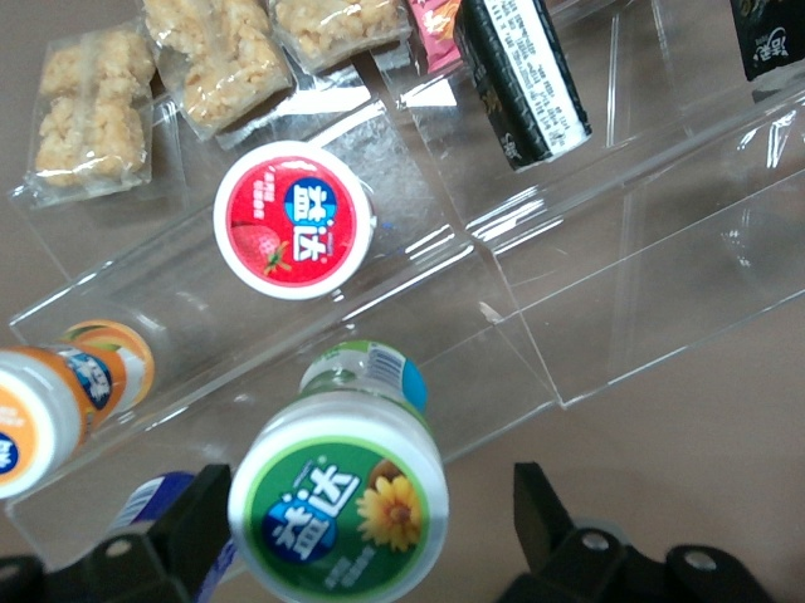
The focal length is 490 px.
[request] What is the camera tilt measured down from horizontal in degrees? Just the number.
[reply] 81
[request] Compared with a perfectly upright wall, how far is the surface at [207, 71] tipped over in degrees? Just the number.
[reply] 63
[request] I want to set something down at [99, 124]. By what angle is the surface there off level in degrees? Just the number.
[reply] 21
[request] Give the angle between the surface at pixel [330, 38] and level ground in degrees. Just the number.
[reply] 36
